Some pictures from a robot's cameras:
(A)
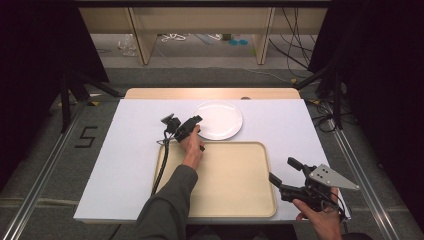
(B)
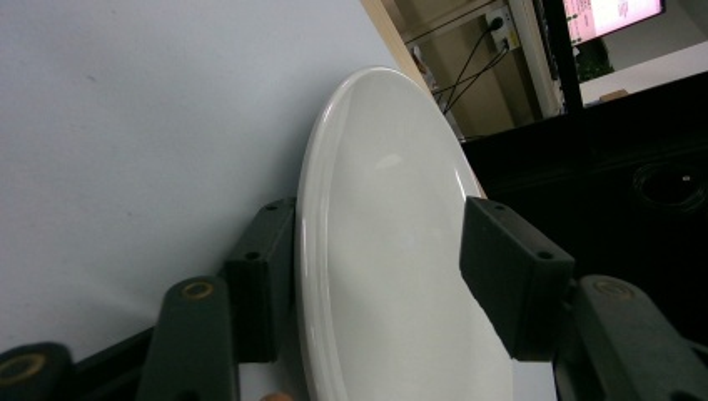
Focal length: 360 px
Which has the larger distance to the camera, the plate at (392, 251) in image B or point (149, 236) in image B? The farther one is the plate at (392, 251) in image B.
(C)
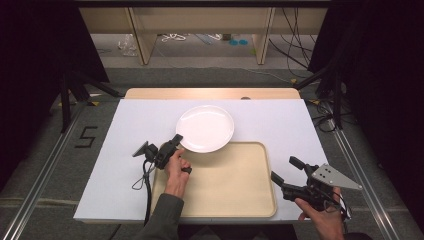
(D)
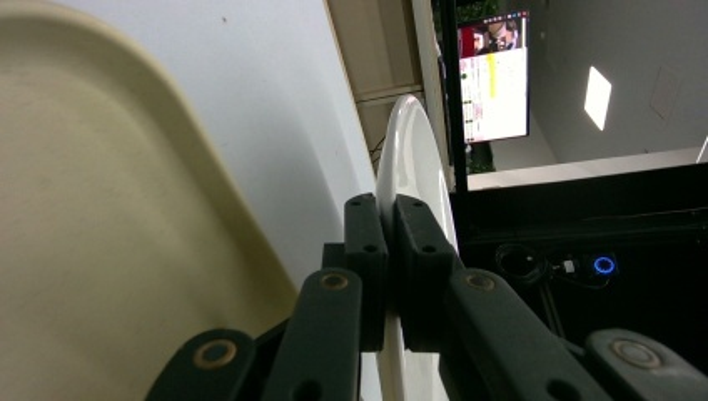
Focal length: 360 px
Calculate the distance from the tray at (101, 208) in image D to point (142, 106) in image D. Close to 2.9 centimetres.
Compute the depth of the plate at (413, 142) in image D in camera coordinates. That's 21.0 centimetres.
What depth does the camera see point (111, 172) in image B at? Point (111, 172) in image B sits about 7.3 centimetres away.
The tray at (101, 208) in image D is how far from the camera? That's 8.6 centimetres.
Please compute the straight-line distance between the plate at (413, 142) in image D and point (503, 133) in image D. My estimate is 173.1 centimetres.
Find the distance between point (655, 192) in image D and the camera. 116.9 centimetres, roughly.
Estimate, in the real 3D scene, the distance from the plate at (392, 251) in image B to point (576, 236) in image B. Around 110.1 centimetres.
